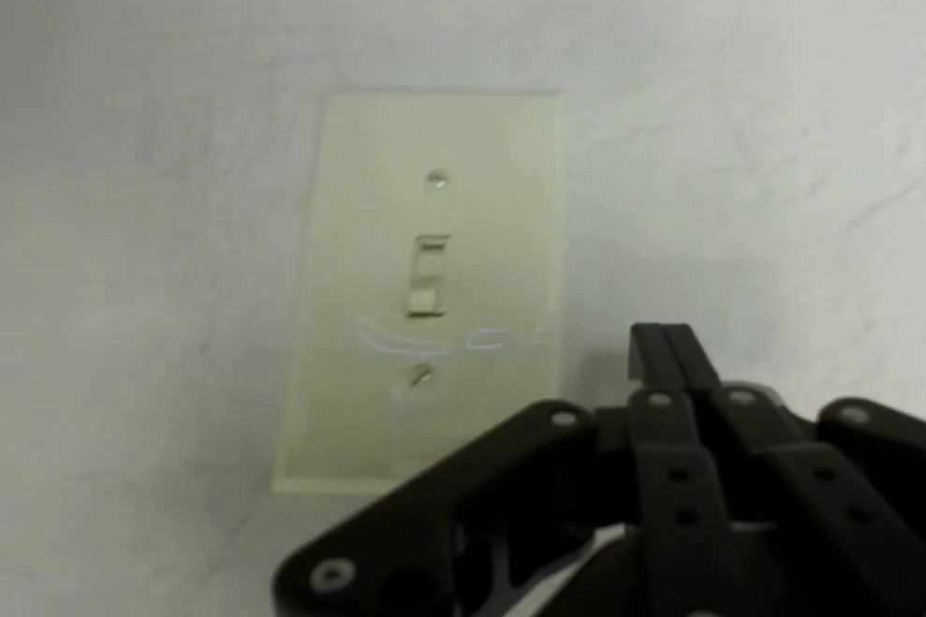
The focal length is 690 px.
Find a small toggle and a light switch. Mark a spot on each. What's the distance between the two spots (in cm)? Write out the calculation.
Small toggle: pixel (424, 299), depth ~ 20.7 cm
Light switch: pixel (492, 149), depth ~ 21.7 cm
Gap across the image ~ 5.1 cm
Depth gap = 21.7 - 20.7 = 1.0 cm
Distance = sqrt(gap across the image**2 + depth gap**2) = sqrt(5.1**2 + 1.0**2) = 5.2 cm
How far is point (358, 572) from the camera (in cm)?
8.5
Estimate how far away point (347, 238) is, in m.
0.212
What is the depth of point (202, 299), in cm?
20.8
